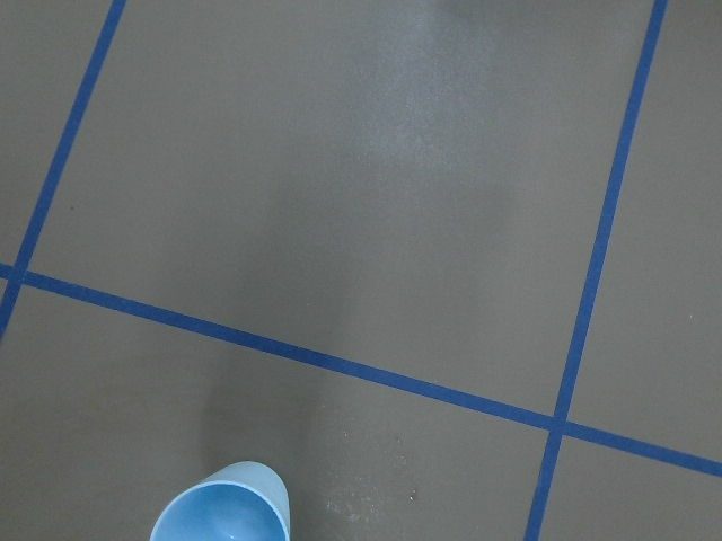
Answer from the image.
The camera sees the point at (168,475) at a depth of 36.2 cm.
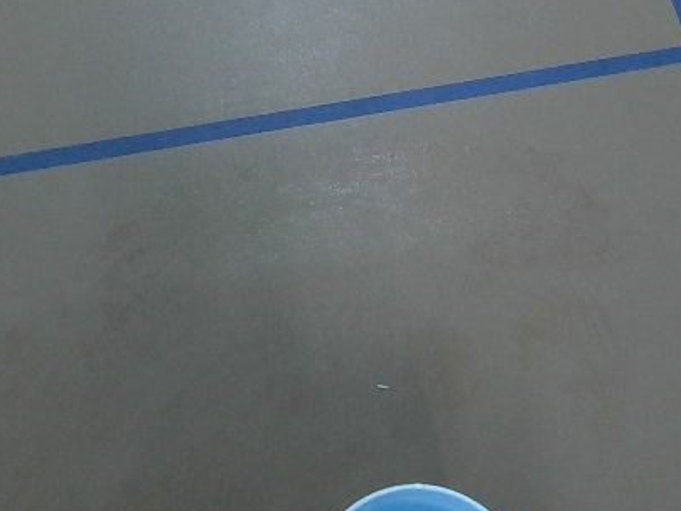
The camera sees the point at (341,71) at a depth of 40.8 cm.
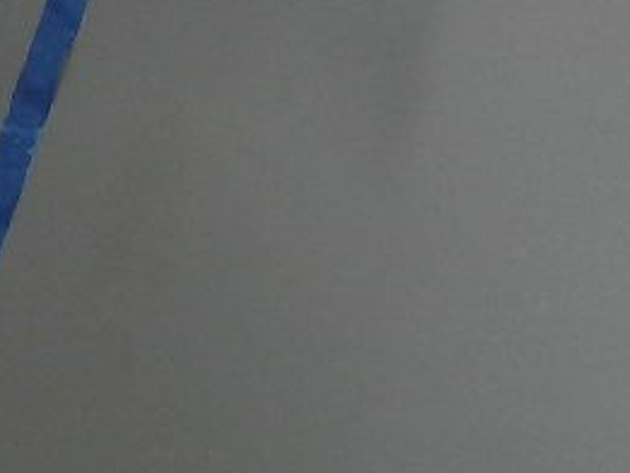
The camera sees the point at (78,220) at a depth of 29.4 cm.
